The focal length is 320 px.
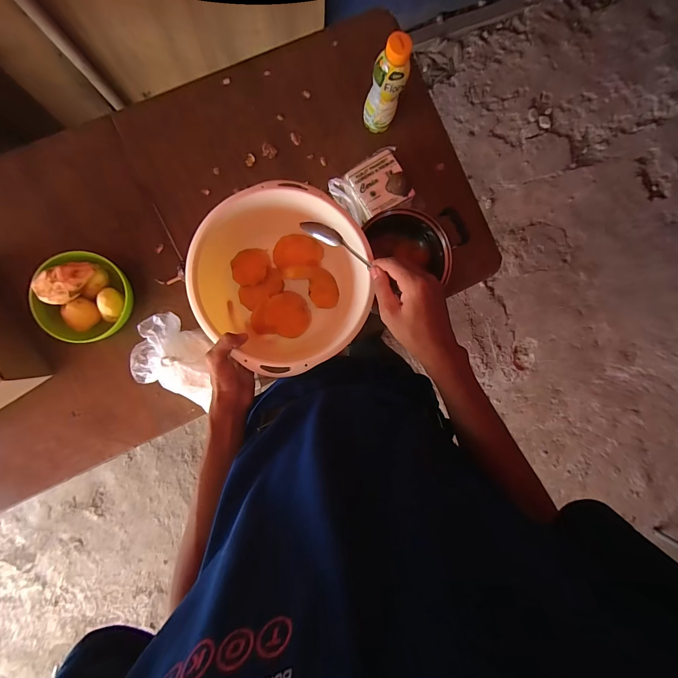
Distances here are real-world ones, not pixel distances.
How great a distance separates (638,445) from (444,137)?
1.712m

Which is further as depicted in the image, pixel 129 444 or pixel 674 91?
pixel 674 91

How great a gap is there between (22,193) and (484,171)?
157.9 cm

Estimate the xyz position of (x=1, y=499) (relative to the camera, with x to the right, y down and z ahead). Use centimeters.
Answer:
(-60.9, 29.0, 58.3)

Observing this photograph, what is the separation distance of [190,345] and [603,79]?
2.134 metres

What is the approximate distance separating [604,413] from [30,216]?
6.865 ft

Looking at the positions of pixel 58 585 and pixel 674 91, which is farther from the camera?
pixel 674 91

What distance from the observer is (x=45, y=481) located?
1.950 feet

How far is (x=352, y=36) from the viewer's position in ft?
2.151

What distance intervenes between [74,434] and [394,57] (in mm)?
862

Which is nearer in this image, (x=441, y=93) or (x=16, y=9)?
(x=16, y=9)

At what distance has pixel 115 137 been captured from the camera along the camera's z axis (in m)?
0.627

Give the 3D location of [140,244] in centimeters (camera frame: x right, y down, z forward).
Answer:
(-38.7, -18.5, 62.9)

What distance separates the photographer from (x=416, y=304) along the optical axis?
347 mm

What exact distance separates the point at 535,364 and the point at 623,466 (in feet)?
2.099

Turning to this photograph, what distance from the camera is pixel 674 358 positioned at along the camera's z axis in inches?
60.87

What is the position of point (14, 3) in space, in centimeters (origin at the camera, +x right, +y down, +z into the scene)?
(-77.6, -80.2, 77.3)

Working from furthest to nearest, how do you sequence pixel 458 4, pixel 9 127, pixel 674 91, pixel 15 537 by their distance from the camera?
pixel 674 91 > pixel 458 4 > pixel 15 537 > pixel 9 127

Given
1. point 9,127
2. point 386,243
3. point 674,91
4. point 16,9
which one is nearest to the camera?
point 386,243

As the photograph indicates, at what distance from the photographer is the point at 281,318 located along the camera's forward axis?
19.94 inches

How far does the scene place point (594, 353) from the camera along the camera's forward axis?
4.885ft

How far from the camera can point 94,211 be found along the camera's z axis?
0.608m

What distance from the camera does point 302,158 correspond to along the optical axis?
66.0 centimetres
